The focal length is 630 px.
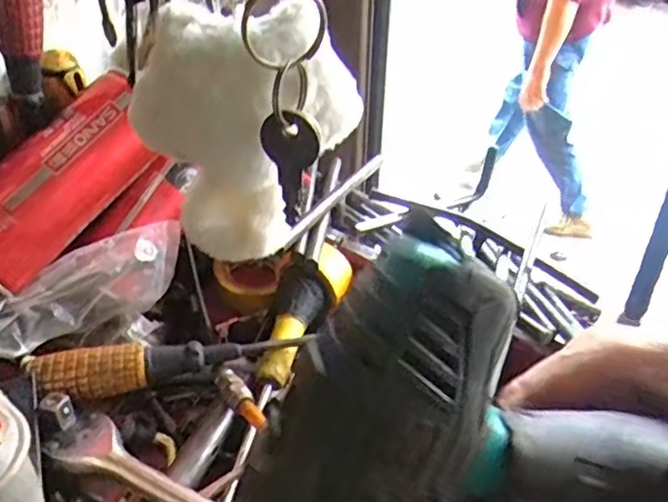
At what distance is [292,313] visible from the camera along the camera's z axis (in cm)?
41.6

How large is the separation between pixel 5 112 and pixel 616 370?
365 millimetres

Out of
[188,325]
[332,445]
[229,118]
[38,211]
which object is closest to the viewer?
[332,445]

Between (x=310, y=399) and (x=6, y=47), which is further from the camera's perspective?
(x=6, y=47)

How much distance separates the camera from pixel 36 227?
14.45 inches

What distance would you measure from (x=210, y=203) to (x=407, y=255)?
82mm

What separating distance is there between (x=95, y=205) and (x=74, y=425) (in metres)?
0.131

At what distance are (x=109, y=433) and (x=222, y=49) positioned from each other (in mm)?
240

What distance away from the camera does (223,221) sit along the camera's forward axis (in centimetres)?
23.0

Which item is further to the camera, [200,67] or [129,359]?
[129,359]

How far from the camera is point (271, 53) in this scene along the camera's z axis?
0.196 m

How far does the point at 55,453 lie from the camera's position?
33.6cm

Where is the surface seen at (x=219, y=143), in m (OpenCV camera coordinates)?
(-0.038, -0.036, 0.212)

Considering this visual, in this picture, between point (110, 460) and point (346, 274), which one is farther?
point (346, 274)

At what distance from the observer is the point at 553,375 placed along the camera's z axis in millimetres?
245

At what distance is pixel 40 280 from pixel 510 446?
301mm

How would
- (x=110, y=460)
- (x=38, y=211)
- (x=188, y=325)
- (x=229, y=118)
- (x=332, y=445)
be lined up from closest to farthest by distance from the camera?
(x=332, y=445) < (x=229, y=118) < (x=110, y=460) < (x=38, y=211) < (x=188, y=325)

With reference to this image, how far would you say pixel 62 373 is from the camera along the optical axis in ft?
1.185

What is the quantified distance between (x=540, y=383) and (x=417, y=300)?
3.84 inches

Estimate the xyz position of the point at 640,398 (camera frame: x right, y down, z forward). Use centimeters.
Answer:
(11.4, 5.5, 23.6)

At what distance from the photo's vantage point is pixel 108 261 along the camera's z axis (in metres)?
0.399

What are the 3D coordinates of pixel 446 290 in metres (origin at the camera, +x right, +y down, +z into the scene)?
(0.031, 0.011, 0.174)

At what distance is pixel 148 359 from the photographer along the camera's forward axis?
375 mm
